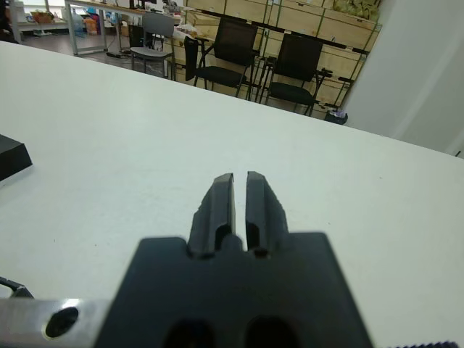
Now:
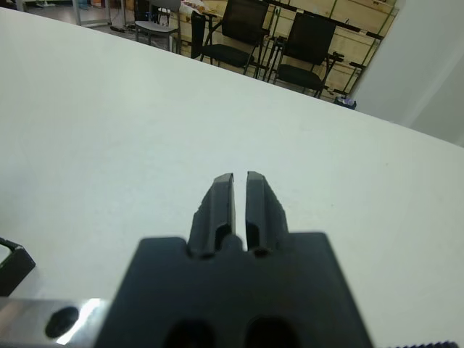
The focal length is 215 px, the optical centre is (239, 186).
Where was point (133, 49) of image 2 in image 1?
[128, 78]
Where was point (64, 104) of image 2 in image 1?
[62, 135]
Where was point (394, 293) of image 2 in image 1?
[391, 312]
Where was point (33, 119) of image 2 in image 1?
[32, 153]
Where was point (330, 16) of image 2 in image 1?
[316, 35]
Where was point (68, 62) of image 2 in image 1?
[65, 94]
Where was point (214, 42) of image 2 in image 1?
[207, 64]
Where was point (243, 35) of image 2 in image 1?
[235, 57]
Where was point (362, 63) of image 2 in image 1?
[351, 77]
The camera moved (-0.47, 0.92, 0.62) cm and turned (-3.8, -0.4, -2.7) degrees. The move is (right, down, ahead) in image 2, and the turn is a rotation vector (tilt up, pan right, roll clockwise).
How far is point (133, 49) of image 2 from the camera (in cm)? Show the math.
Same point in image 1: (128, 78)
Lens distortion: small
With the camera's turn undone = (128, 78) rotated by (3.8, 0.4, 2.7) degrees = (131, 55)
Shift in y = 55 - 49 = 6 px, too small to triangulate
Depth by eye ~ 50.2 cm
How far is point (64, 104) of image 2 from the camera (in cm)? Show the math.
Same point in image 1: (62, 135)
Lens distortion: small
With the camera's turn undone = (62, 135) rotated by (3.8, 0.4, 2.7) degrees = (64, 112)
Shift in y = 112 - 104 = 8 px, too small to triangulate
Depth by eye ~ 27.2 cm
